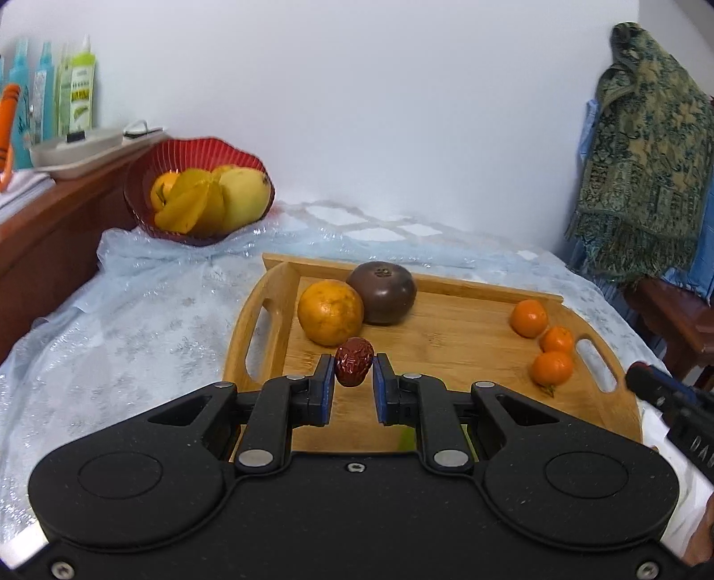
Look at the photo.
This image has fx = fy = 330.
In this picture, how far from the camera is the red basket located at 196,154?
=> 46.9cm
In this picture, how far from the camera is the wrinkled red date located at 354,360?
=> 15.1cm
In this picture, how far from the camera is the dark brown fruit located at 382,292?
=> 29.0cm
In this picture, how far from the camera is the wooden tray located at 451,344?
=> 30.5cm
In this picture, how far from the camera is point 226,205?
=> 38.3cm
